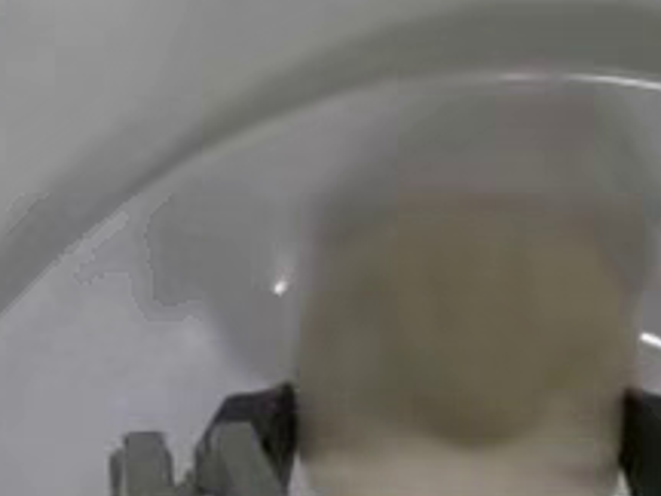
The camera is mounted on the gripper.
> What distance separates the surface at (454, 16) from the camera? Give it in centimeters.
24.8 cm
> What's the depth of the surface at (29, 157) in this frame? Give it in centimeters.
25.7 cm
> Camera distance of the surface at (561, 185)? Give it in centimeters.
23.3 cm
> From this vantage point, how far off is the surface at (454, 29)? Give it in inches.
9.8 in
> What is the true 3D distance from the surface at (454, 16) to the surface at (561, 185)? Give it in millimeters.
51 mm
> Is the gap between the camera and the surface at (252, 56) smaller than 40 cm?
Yes
